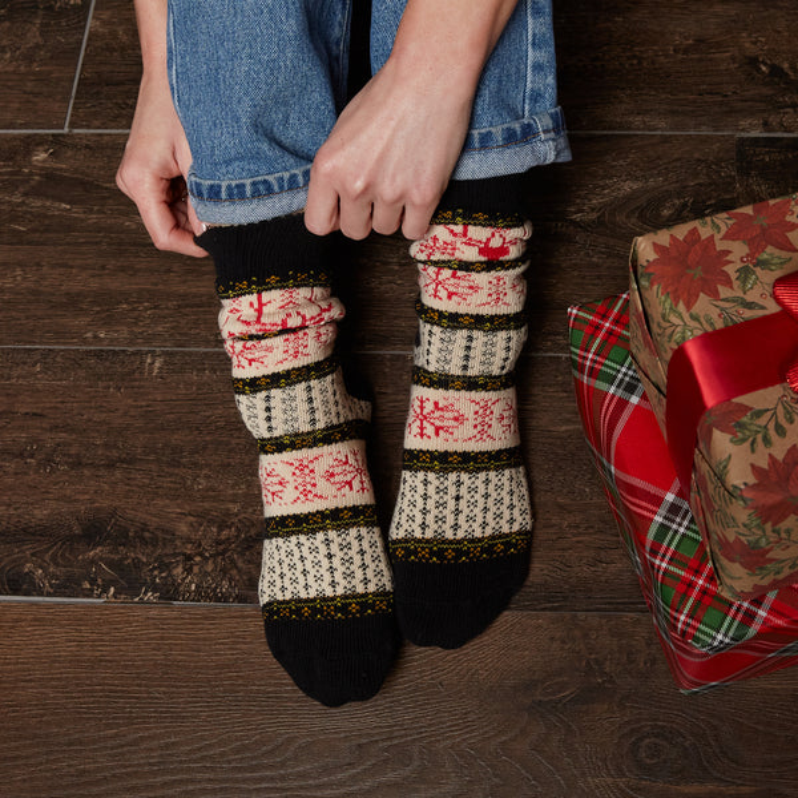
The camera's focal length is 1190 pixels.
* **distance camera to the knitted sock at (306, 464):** 83.9 cm
